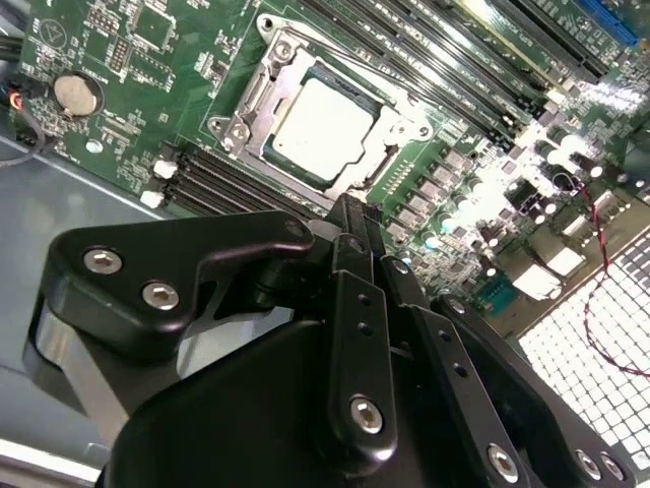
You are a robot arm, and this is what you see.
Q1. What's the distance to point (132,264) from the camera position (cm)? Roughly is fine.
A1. 7 cm

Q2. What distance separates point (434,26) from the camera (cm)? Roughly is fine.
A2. 18 cm

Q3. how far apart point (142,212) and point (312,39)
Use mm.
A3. 133 mm

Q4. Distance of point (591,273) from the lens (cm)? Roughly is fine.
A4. 22 cm

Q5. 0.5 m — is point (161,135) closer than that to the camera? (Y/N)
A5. Y

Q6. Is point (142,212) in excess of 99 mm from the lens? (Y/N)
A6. Y

